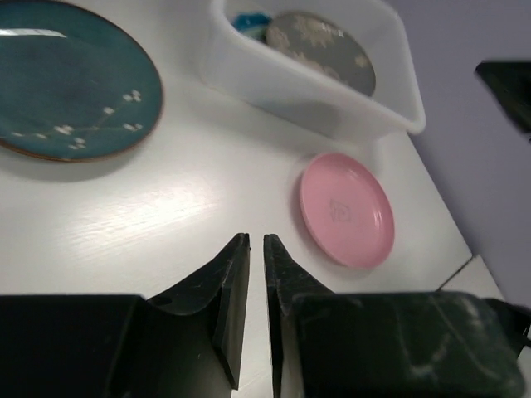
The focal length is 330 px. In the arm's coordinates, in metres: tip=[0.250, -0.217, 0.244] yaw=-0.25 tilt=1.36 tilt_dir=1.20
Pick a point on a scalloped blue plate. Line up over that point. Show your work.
Scalloped blue plate: at (81, 87)
Going straight down, the gripper lands at: (148, 304)
Gap right in the image ~ -0.114 m
Gap up in the image ~ 0.234 m
Image right, in the arm's axes = (cos(yaw), sin(yaw)) = (cos(-0.25), sin(-0.25)) = (0.969, -0.247)
Image up, in the arm's axes = (-sin(yaw), cos(yaw)) = (0.247, 0.969)
Move = gap right * image right + gap up * image up = -0.114 * (0.969, -0.247) + 0.234 * (0.247, 0.969) = (-0.053, 0.255) m
New position = tip + move = (0.250, -0.217) + (-0.053, 0.255) = (0.197, 0.038) m
Distance to move = sqrt((-0.053)**2 + 0.255**2) = 0.260 m
Lined up before the move (within 0.02 m)? 0.260 >= 0.02, so no
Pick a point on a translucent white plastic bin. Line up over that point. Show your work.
Translucent white plastic bin: at (241, 66)
Going straight down, the gripper lands at: (148, 304)
Gap right in the image ~ 0.056 m
Gap up in the image ~ 0.295 m
Image right, in the arm's axes = (cos(yaw), sin(yaw)) = (cos(-0.25), sin(-0.25)) = (0.969, -0.247)
Image up, in the arm's axes = (-sin(yaw), cos(yaw)) = (0.247, 0.969)
Move = gap right * image right + gap up * image up = 0.056 * (0.969, -0.247) + 0.295 * (0.247, 0.969) = (0.127, 0.272) m
New position = tip + move = (0.250, -0.217) + (0.127, 0.272) = (0.377, 0.055) m
Distance to move = sqrt(0.127**2 + 0.272**2) = 0.300 m
Lined up before the move (within 0.02 m)? 0.300 >= 0.02, so no
